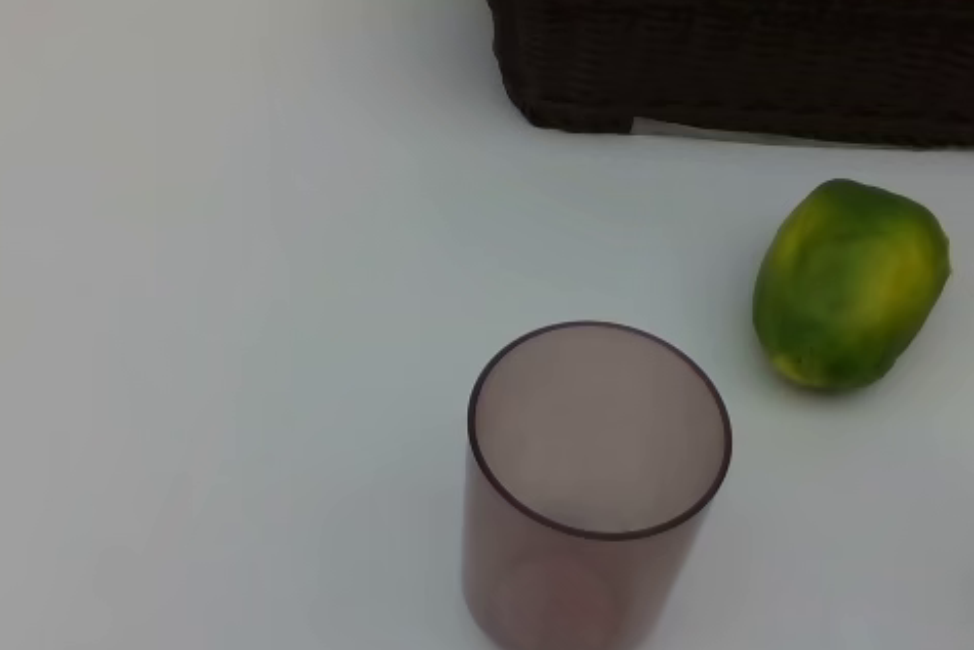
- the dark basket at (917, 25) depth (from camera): 47.8 centimeters
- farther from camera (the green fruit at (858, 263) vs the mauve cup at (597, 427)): the green fruit
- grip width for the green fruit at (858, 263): 5.9 centimeters
